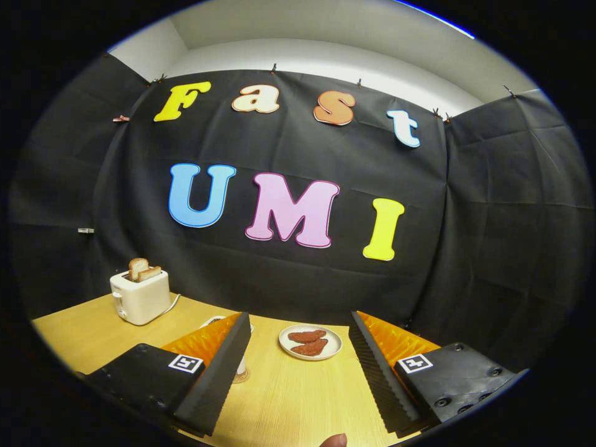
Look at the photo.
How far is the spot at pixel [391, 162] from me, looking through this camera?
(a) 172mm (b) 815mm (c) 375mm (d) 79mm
b
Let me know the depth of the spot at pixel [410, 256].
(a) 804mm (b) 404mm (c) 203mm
a
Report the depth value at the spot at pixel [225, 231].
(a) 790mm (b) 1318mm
a
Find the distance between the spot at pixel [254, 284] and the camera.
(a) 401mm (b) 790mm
b
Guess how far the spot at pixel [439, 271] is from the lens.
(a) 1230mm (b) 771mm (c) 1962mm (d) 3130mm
b
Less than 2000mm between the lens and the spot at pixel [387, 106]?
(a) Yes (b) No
a
